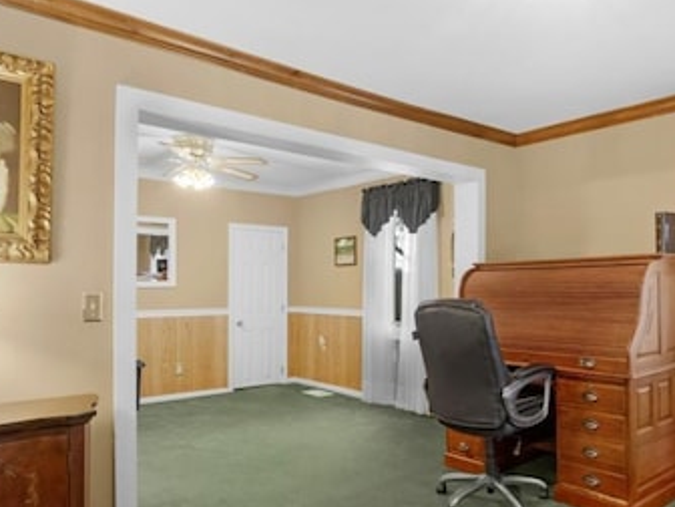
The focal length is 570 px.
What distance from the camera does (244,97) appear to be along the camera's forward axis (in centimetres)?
321

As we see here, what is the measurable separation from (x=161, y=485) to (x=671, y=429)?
3.12m

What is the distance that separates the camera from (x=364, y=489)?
3.40 meters

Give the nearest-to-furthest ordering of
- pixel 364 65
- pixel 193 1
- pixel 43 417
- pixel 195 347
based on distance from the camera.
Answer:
pixel 43 417 < pixel 193 1 < pixel 364 65 < pixel 195 347

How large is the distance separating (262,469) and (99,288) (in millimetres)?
1834

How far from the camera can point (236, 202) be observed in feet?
23.5

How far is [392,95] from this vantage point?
3739 mm

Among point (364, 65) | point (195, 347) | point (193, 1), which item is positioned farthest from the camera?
point (195, 347)

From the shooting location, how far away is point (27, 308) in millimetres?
2549

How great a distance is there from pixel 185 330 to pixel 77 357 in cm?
414

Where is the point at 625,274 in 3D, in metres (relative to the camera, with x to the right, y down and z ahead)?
(1.64, 0.12, 3.05)

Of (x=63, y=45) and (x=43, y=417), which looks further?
(x=63, y=45)

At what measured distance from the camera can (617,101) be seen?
144 inches

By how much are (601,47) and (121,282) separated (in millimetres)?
2607

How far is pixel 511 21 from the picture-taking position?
264 cm

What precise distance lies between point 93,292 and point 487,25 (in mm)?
2159

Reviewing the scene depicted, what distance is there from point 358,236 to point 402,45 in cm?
367

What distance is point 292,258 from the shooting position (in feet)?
24.7

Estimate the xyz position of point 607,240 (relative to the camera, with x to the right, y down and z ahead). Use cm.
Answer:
(195, -9, 389)

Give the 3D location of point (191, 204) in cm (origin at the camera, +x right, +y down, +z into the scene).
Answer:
(-161, -53, 689)

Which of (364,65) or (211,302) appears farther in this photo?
(211,302)

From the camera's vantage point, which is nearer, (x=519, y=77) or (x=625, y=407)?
(x=625, y=407)

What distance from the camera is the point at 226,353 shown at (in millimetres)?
6931
